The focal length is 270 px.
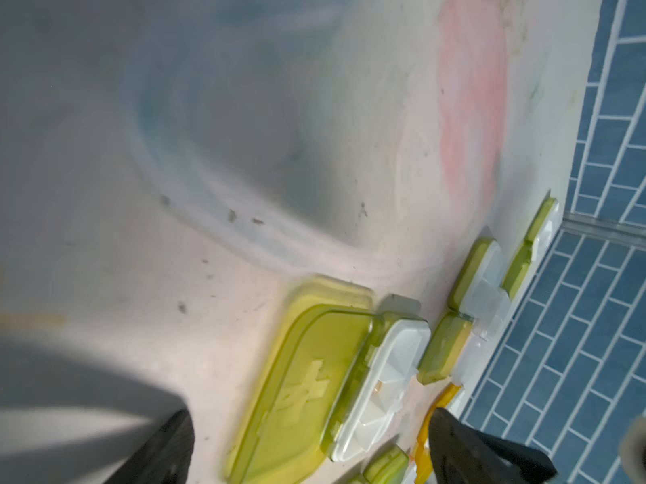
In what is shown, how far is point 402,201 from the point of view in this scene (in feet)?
0.469

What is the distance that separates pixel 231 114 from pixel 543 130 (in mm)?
325

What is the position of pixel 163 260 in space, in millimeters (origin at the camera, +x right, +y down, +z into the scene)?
(-42, 5, 70)

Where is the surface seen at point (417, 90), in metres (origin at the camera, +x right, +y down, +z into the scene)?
(0.040, -0.060, 0.122)

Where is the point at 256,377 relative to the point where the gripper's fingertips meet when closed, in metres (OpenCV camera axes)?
(-0.023, -0.004, 0.016)

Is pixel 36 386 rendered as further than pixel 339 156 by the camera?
No

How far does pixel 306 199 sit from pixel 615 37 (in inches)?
17.00

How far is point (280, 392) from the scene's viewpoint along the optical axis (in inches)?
4.71

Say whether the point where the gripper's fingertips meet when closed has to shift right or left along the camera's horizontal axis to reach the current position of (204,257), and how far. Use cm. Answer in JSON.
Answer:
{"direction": "left", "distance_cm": 3.0}

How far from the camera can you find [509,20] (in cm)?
15.9

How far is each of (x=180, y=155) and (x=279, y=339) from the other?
0.074m

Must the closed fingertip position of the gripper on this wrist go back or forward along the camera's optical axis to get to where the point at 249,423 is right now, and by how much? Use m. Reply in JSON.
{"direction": "forward", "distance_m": 0.022}

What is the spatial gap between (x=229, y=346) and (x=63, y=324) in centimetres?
4.7

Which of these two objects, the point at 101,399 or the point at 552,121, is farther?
the point at 552,121

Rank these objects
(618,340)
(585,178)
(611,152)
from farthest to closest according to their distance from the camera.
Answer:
(618,340), (585,178), (611,152)

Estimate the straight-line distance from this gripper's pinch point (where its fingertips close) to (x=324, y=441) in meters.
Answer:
0.096

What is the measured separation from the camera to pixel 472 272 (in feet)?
0.800

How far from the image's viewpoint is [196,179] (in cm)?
7.0

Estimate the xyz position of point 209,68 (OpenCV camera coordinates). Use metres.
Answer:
(-0.027, -0.038, 0.065)

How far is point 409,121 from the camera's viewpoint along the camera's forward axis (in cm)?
12.6

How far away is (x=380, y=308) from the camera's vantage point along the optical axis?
0.165 m

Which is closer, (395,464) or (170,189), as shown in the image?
(170,189)

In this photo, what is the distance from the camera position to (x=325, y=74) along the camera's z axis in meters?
0.088

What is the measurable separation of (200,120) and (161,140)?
10 mm

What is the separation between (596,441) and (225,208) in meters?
0.880

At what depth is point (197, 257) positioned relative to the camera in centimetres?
7.6

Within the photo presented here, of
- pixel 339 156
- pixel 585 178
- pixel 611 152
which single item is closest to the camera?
pixel 339 156
